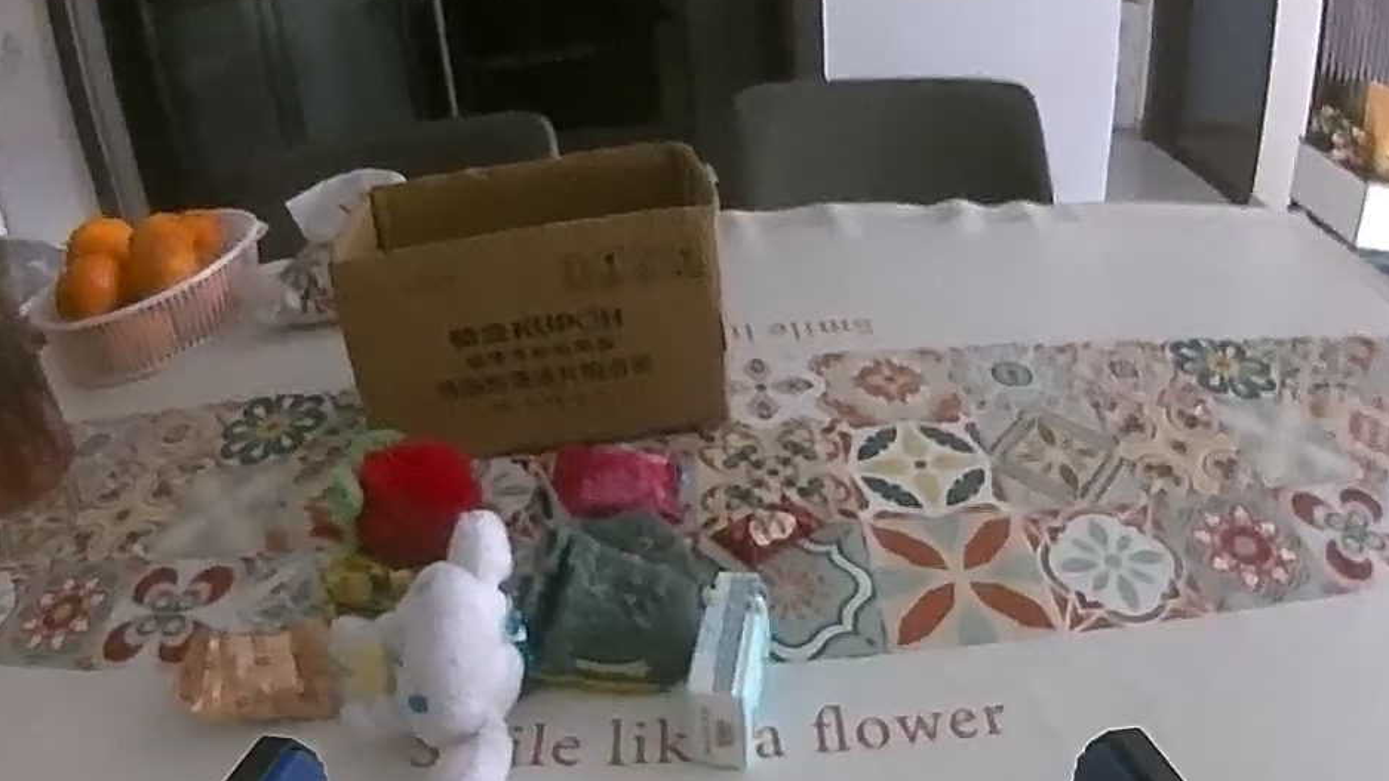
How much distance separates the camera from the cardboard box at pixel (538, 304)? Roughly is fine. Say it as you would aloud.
fifty-three centimetres
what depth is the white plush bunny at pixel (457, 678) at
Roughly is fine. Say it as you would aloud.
thirty-six centimetres
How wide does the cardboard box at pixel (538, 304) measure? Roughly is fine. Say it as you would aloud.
twenty-three centimetres
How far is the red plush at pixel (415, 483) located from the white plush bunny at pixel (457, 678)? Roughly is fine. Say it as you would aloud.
sixteen centimetres
